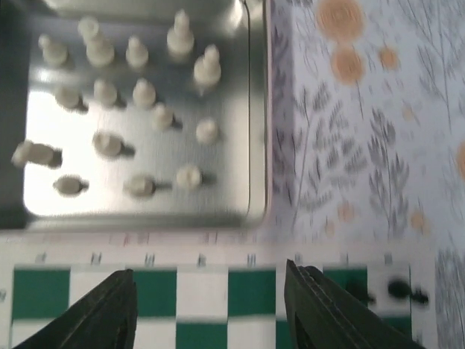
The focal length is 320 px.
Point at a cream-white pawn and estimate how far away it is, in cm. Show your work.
Position in the image: (206, 71)
Edges: (207, 47), (207, 86)
Span in pixels = 86 - 47 = 39 px
Actual span ≈ 2.7 cm
Depth = focal length × actual span / span in pixels = 320 × 2.7 / 39 = 22.2 cm
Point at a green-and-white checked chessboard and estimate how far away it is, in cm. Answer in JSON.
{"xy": [211, 302], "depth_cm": 23.2}
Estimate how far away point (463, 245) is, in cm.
26.1
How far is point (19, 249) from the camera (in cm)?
21.9
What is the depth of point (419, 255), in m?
0.26
